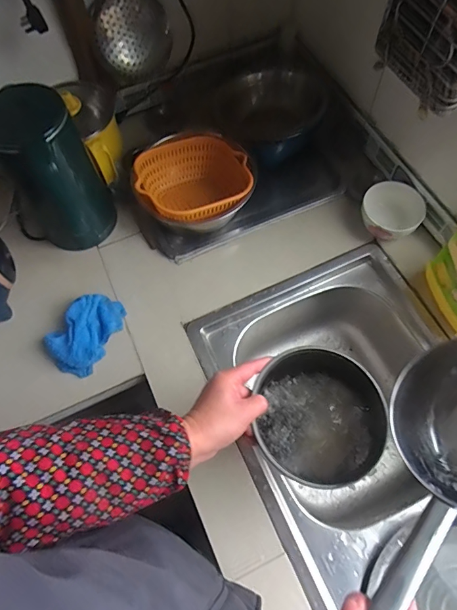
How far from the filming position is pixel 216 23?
817 mm

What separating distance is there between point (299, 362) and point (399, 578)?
0.29 metres

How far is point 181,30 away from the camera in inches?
29.07

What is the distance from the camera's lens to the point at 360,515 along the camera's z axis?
28.48 inches

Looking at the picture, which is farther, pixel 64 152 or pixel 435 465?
pixel 64 152

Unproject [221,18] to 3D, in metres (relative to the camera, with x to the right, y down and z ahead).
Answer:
(-0.014, -0.574, 0.814)

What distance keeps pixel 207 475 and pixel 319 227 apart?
1.585 feet

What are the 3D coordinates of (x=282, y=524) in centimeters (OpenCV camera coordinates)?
(7.7, 31.4, 57.8)

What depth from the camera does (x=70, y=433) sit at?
0.38 metres

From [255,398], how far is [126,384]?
0.955 feet

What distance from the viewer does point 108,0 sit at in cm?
69.5

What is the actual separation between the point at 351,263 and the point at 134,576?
615 millimetres

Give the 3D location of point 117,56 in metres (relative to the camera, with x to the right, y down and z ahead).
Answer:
(-0.205, -0.459, 0.751)

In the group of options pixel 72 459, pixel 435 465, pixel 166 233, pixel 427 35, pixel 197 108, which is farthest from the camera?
pixel 197 108

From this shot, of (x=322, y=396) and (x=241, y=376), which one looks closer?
(x=241, y=376)

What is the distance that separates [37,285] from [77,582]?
1.905ft

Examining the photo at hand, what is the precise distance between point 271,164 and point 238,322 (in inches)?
13.00

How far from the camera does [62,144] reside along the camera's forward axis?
2.176 feet

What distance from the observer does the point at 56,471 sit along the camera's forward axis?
34.9 centimetres

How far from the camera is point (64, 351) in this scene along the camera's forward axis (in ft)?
2.14

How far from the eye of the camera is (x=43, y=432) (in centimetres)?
36.9

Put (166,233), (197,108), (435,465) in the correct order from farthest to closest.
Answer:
(197,108), (166,233), (435,465)

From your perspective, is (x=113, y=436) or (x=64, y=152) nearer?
(x=113, y=436)
